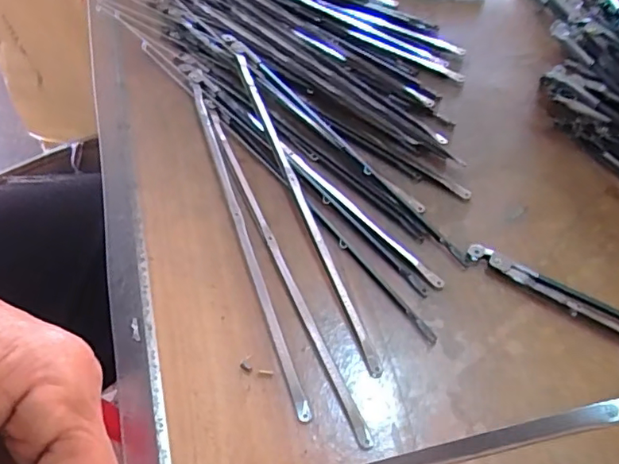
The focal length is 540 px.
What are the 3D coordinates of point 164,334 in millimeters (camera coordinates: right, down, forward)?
(-59, 42, 215)

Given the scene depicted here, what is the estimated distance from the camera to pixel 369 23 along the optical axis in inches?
12.16

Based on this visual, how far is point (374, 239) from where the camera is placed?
0.233m

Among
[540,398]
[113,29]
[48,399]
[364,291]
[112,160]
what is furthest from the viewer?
[113,29]

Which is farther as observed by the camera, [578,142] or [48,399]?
[578,142]

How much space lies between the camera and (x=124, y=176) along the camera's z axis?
0.257 metres

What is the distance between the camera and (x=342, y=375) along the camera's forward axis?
0.665 ft

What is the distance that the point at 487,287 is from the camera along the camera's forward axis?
0.737 ft

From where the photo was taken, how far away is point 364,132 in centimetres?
26.7

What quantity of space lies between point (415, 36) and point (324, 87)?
6.4 cm

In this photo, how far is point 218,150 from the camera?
25.9cm

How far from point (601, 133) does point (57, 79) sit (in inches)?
36.01

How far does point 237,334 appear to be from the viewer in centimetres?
21.3

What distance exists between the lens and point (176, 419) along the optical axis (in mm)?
196

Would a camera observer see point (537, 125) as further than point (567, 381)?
Yes

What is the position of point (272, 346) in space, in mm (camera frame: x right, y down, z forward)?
(-15, 45, 208)

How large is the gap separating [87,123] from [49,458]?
981 mm

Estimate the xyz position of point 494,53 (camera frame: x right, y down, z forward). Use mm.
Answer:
(97, -94, 297)

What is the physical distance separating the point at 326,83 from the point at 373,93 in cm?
2.5

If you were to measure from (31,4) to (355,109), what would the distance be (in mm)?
713

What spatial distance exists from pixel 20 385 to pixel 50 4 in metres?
0.774

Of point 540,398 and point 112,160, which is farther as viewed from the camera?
point 112,160

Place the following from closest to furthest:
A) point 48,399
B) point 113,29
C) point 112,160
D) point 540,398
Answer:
point 48,399 < point 540,398 < point 112,160 < point 113,29
